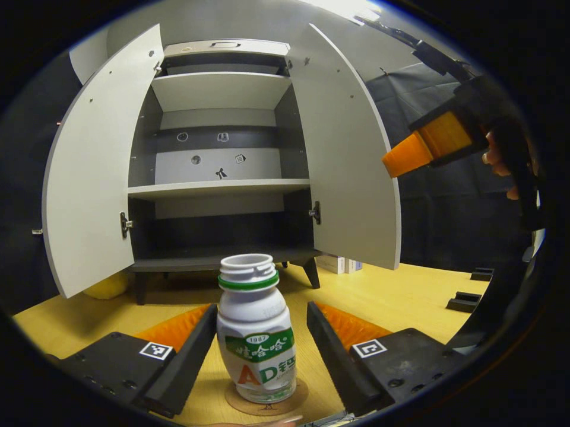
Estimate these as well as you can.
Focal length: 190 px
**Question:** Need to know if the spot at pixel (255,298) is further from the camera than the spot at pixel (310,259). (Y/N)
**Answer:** N

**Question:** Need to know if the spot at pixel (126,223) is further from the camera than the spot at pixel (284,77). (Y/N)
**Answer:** N

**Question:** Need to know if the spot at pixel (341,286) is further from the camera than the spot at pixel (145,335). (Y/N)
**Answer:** Y

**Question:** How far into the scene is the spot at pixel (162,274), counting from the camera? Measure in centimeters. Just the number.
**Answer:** 59.1

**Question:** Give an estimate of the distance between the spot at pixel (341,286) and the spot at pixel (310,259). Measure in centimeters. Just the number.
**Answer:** 14.2

